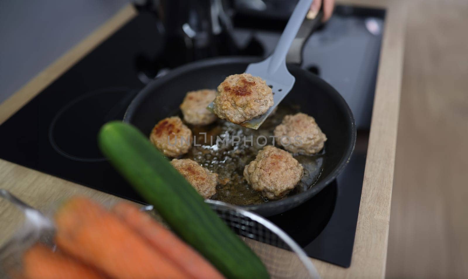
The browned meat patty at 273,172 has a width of 7 centimetres.
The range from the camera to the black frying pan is 61 centimetres.
